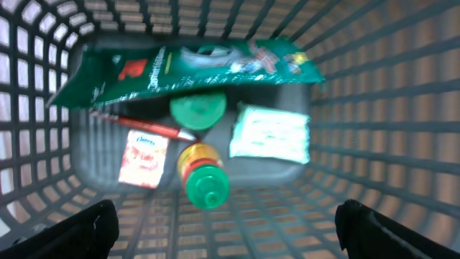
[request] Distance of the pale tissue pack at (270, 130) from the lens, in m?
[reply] Estimated at 0.349 m.
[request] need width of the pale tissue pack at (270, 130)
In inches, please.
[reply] 2.9 in, roughly.
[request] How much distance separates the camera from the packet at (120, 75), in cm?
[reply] Close to 27.1 cm.
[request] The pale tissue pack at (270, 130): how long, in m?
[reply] Roughly 0.115 m.
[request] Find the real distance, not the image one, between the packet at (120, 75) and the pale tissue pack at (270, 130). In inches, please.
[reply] The distance is about 8.4 in.
